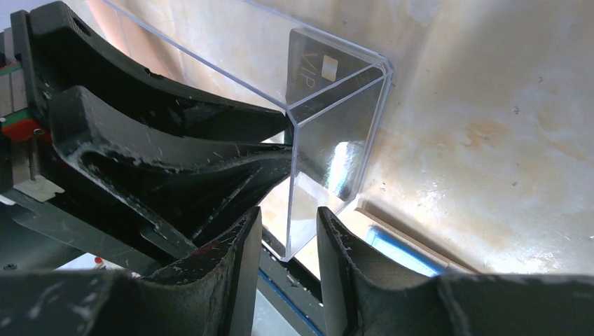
Prompt: Okay, how far behind pixel column 371, row 52 does pixel column 177, row 79 sit?
Response: 6.0 inches

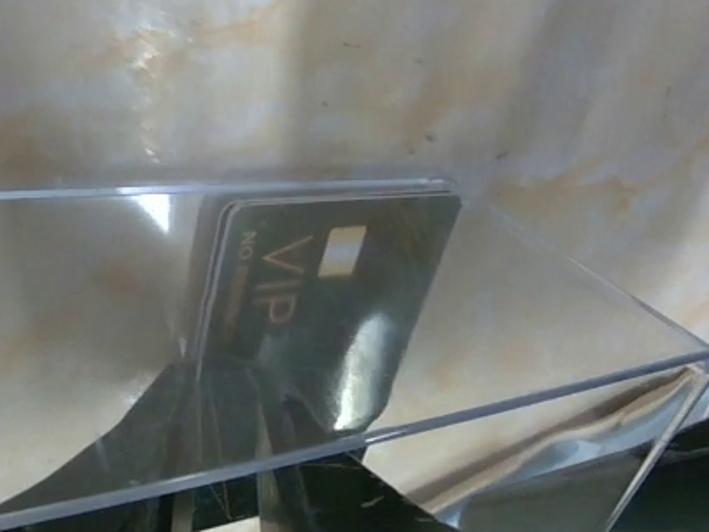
Prompt: Okay, how far behind pixel column 317, row 95 does pixel column 685, row 244 sit?
Response: 4.0 inches

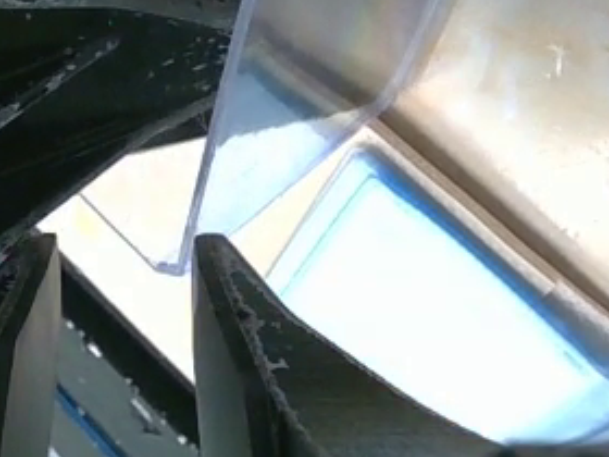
Prompt: Okay, how far behind pixel column 35, row 323 does pixel column 527, row 5 sit?
Response: 2.0 inches

